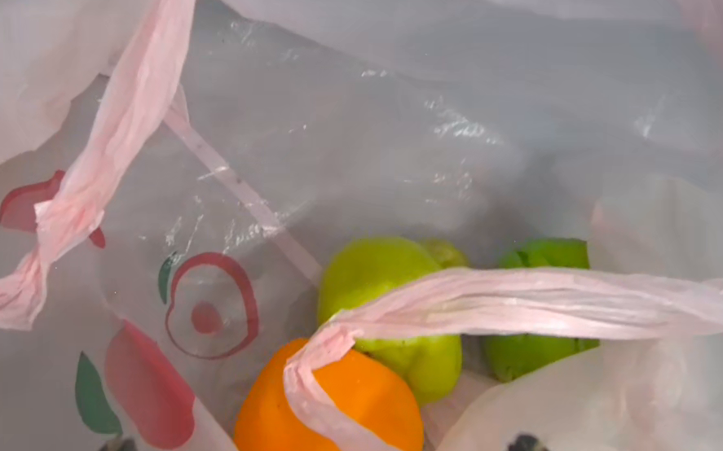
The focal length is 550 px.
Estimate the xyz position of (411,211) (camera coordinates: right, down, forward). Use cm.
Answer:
(2.6, -0.9, 31.0)

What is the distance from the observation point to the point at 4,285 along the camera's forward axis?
153mm

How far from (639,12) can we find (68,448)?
25.1cm

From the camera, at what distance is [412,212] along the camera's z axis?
0.309 meters

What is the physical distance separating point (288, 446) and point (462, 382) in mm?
99

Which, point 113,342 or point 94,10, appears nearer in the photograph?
point 94,10

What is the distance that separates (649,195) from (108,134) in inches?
8.39

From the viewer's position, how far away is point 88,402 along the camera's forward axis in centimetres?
22.6

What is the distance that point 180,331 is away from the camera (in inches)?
10.51

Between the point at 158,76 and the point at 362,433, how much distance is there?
0.114 metres

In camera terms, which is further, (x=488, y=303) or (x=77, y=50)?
(x=488, y=303)

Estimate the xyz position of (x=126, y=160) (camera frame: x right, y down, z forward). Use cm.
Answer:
(-6.4, -1.7, 14.4)

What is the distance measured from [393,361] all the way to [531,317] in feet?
0.240

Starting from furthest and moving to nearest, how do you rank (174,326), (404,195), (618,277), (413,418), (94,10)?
1. (404,195)
2. (174,326)
3. (413,418)
4. (618,277)
5. (94,10)

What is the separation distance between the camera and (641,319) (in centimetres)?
16.6

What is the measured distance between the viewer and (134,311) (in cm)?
25.7

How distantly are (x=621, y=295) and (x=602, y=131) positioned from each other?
0.318 ft

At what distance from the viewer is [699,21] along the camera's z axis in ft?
0.586

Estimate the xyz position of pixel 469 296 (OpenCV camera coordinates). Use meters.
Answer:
(0.034, 0.020, 0.184)

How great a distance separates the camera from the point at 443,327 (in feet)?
0.602

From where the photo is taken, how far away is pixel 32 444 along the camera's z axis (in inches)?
7.97

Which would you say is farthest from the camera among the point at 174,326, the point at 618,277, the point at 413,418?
the point at 174,326
